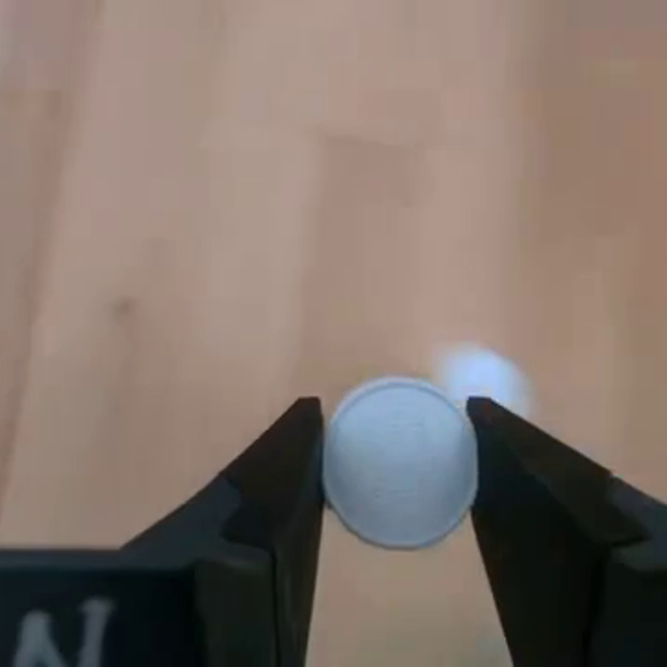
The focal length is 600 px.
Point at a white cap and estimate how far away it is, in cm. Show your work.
Location: (399, 443)
Edges: (400, 378), (400, 547)
Size in the image = 547 - 378 = 169 px
Physical size ≈ 2.6 cm
Depth = focal length * physical size / size in the image = 600 * 2.6 / 169 = 9.2 cm
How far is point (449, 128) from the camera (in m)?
0.253
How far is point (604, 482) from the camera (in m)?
0.074
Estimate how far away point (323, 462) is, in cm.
9.6
